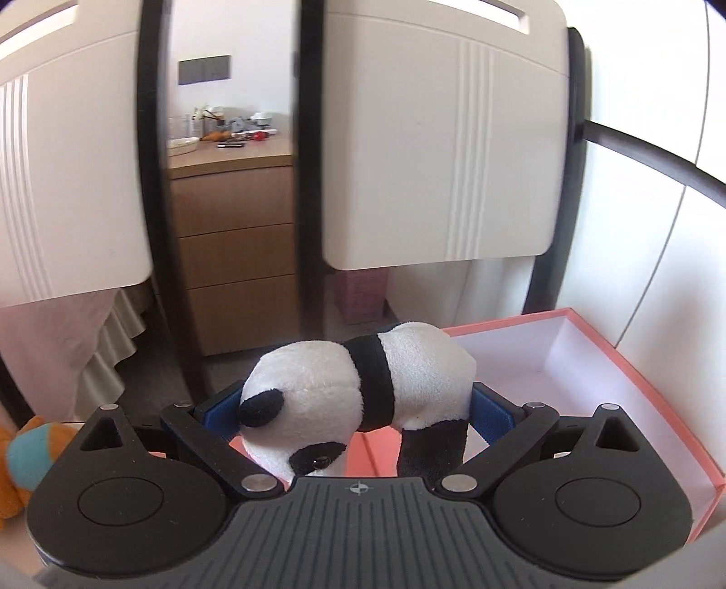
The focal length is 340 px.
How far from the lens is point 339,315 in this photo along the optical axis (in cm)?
116.9

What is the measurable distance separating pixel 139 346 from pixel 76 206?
30.75 inches

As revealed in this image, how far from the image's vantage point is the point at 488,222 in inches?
13.01

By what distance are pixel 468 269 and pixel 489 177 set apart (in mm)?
351

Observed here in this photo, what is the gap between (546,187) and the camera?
333 mm

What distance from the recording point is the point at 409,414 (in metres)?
0.124

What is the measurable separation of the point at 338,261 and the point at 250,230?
1.703 feet

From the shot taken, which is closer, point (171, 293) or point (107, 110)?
point (107, 110)

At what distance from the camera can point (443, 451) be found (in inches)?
4.77

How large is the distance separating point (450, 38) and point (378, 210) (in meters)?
0.181

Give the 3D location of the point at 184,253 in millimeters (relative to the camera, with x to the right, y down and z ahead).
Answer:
(-403, -117, 708)

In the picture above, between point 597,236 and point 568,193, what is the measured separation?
0.064m

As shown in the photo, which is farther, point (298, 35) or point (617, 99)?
point (617, 99)

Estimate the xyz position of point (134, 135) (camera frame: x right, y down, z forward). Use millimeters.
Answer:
(-182, -136, 205)

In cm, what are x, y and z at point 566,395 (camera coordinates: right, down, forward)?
(29.0, 12.9, 39.9)

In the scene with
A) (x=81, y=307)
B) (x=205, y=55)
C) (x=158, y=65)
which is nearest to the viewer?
(x=158, y=65)

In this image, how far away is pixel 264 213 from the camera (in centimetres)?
73.4

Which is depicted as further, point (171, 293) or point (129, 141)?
point (171, 293)

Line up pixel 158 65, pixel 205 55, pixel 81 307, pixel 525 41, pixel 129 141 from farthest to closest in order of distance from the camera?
pixel 205 55 > pixel 81 307 > pixel 525 41 > pixel 129 141 > pixel 158 65

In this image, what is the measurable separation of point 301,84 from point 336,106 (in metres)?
0.034

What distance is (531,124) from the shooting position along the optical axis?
291 mm

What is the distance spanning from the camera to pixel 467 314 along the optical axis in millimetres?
671

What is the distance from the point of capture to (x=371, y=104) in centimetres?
24.2
